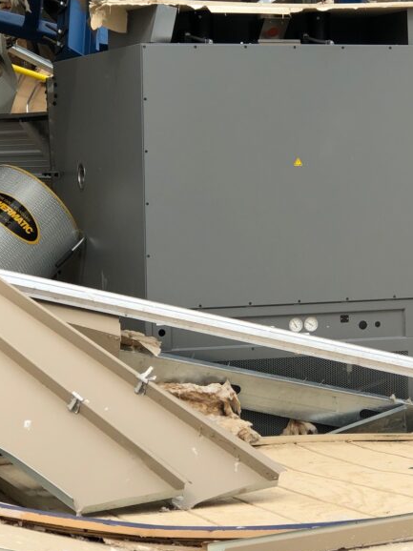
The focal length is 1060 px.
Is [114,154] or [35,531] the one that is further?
[114,154]

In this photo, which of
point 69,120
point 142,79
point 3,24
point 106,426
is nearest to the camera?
point 106,426

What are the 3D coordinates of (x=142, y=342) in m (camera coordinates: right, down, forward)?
(-0.25, 0.26, 4.13)

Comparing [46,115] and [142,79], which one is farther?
[46,115]

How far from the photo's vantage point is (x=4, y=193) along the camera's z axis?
15.8 feet

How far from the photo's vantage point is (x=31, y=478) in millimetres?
3121

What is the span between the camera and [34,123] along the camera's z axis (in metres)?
5.95

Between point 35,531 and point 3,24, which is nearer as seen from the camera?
point 35,531

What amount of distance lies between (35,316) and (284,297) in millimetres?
1454

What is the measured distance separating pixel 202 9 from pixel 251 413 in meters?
1.74

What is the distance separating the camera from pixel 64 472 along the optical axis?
305 cm

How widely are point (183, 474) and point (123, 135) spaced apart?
5.96 ft

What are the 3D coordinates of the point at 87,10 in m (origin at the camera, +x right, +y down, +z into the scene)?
(-0.65, -1.43, 5.68)

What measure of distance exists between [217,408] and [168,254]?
0.72 meters

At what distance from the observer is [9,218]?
476cm

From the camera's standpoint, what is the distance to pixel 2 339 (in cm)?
316

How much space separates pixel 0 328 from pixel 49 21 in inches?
148

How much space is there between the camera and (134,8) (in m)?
4.49

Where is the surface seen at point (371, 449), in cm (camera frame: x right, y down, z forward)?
(64, 67, 410)

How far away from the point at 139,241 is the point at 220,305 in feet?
1.42

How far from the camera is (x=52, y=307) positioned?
3.92m

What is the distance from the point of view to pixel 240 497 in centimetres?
340

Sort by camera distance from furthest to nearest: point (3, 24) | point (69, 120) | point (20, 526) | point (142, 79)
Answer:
point (3, 24) → point (69, 120) → point (142, 79) → point (20, 526)
